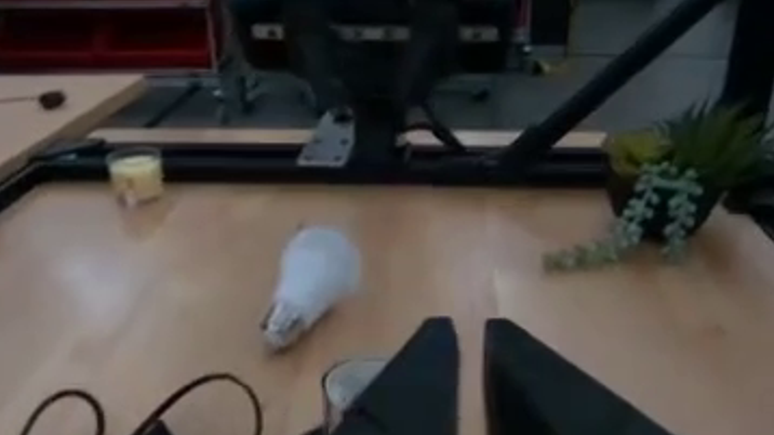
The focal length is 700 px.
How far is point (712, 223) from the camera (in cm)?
63.1
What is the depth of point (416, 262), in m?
0.571
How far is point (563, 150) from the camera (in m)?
0.737
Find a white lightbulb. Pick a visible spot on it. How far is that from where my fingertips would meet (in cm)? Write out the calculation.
Where the fingertips would meet: at (468, 349), depth: about 11.0 cm
White lightbulb: at (318, 267), depth: about 47.7 cm
Ahead = object depth - fingertip depth = 47.7 - 11.0 = 36.7 cm
Right of the fingertips: about -6.7 cm
Down from the fingertips: about 0.8 cm
Distance = sqrt(ahead^2 + right^2 + down^2) = sqrt(36.7^2 + (-6.7)^2 + 0.8^2) = 37.3 cm
